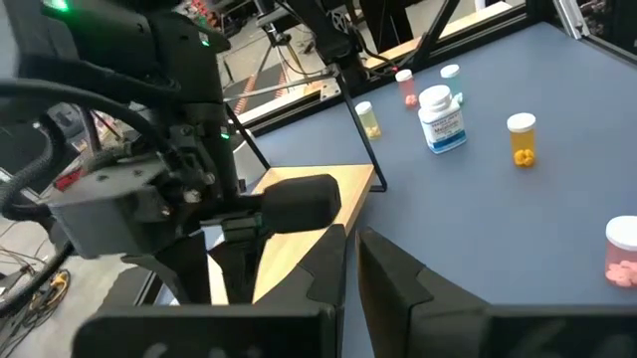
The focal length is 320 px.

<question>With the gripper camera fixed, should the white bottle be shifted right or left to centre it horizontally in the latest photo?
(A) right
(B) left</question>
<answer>B</answer>
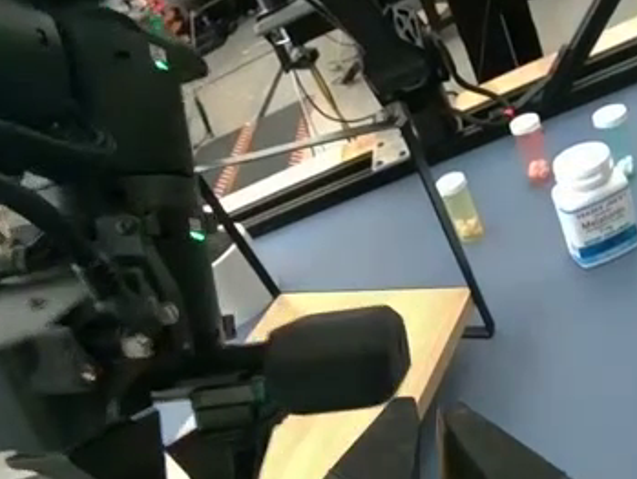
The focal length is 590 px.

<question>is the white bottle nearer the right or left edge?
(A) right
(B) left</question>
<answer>A</answer>
